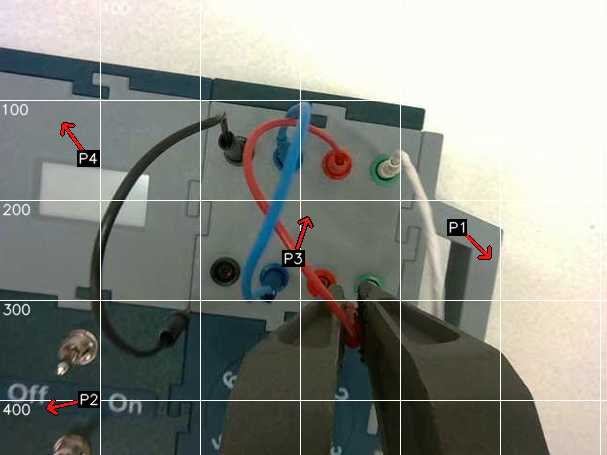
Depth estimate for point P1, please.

Approx. 193 millimeters.

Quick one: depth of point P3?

Approx. 192 millimeters.

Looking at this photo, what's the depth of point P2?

Approx. 201 millimeters.

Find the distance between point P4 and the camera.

Approx. 189 millimeters.

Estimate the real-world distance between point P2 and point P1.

Approx. 228 millimeters.

